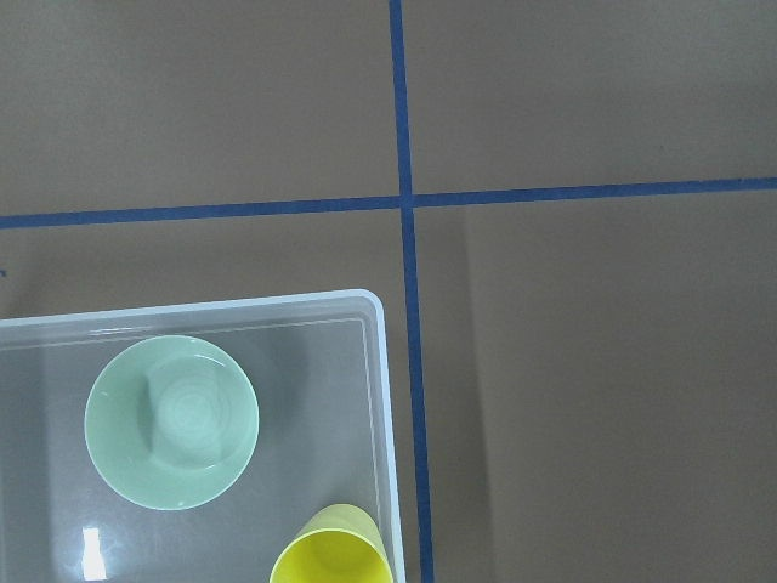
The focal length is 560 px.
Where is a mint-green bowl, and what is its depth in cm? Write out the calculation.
Position in the image: (171, 418)
Opposite edges: (171, 335), (171, 509)
Size in pixels = 509 - 335 = 174 px
Actual size: about 12.4 cm
Distance from the camera = focal length * actual size / size in pixels = 560 * 12.4 / 174 = 39.9 cm
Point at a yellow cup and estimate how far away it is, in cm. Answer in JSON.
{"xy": [338, 547], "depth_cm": 42.3}
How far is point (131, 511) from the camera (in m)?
0.427
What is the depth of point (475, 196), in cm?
44.3
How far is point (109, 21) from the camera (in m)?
0.448
